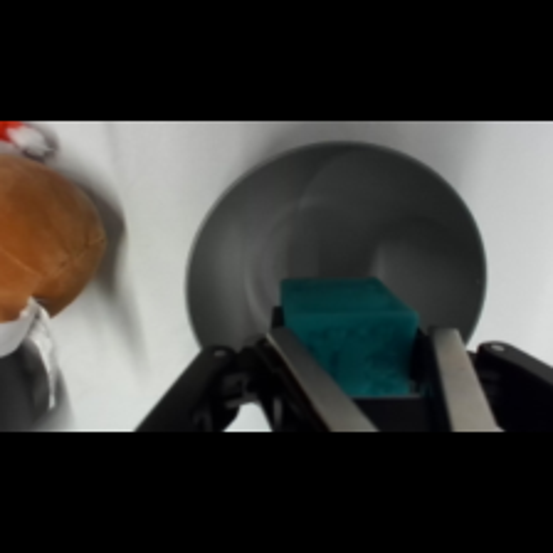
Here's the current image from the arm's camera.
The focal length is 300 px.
The distance between the camera and the blue cube near [351, 336] comes out to 5 in.
Between point [527, 282] and point [6, 270], the one more in the foreground is point [6, 270].
The distance between the camera and point [20, 292] comes out to 6 in.
Seen from the camera, the grey bowl near [248, 248] lies at a depth of 8 in.
The estimated distance from the blue cube near [351, 336] to the grey bowl near [248, 248] is 5 in.
Point [87, 383] and point [275, 243] are 8 in apart.
From the camera's viewpoint, the farther of point [87, 383] and point [275, 243] is point [87, 383].
